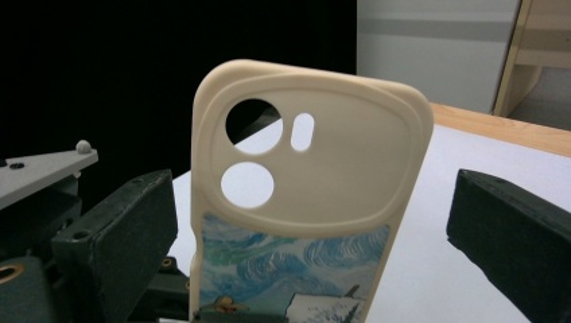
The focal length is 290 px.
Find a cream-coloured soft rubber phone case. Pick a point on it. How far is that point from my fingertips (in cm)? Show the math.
Where the fingertips would meet: at (308, 178), depth ~ 11.2 cm
Cream-coloured soft rubber phone case: at (292, 255), depth ~ 9.7 cm
Forward = object depth - fingertip depth = 9.7 - 11.2 = -1.5 cm
Right of the fingertips ~ -0.6 cm
Down from the fingertips ~ 2.5 cm
Straight-line distance = sqrt(forward**2 + right**2 + down**2) = sqrt((-1.5)**2 + (-0.6)**2 + 2.5**2) = 3.0 cm
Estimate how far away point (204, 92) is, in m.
0.08
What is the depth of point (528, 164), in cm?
32.8
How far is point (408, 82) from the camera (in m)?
1.56
